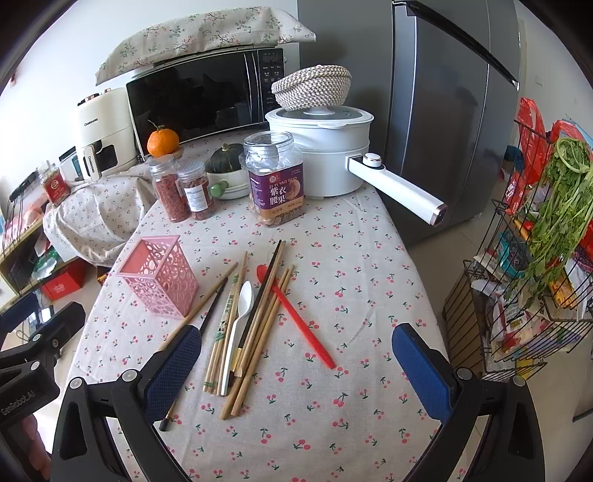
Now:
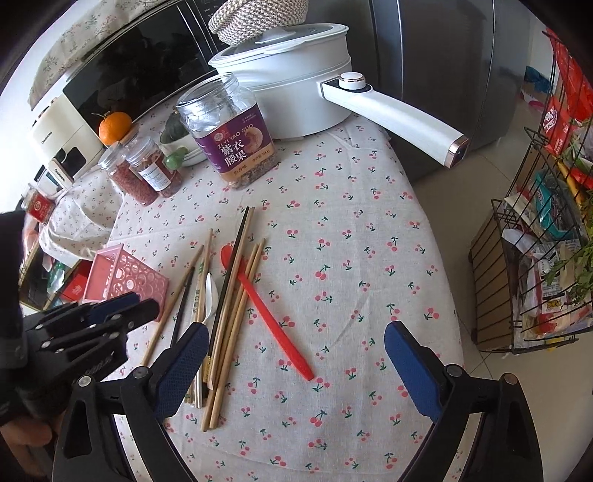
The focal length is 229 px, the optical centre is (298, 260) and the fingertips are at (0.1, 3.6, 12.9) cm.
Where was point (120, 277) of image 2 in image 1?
[170, 262]
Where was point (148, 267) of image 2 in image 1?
[188, 266]
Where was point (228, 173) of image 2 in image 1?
[267, 211]
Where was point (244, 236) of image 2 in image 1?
[277, 261]
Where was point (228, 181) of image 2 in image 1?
[263, 218]
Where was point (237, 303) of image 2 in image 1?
[270, 308]
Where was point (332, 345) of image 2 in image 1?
[349, 342]
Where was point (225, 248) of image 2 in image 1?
[260, 267]
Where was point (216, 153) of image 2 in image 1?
[265, 191]
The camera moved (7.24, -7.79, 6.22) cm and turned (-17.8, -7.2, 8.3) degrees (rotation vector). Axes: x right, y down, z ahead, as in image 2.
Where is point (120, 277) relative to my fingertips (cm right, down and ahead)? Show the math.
Match in image 1: (170, 262)
Lens distortion: too large to triangulate
Depth ≈ 20.6 cm
Right of the camera ≈ -20.7 cm
Down from the camera ≈ 1.9 cm
From the fingertips = (right, down, depth) − fingertips = (-20.7, 1.9, 20.6) − (0.1, 3.6, 12.9) = (-20.8, -1.7, 7.7) cm
Between the fingers? no
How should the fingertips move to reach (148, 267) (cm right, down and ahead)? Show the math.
Match in image 1: (188, 266)
Lens distortion: too large to triangulate
Depth ≈ 25.4 cm
Right of the camera ≈ -19.7 cm
Down from the camera ≈ 0.9 cm
From the fingertips = (right, down, depth) − fingertips = (-19.7, 0.9, 25.4) − (0.1, 3.6, 12.9) = (-19.8, -2.7, 12.5) cm
Between the fingers? no
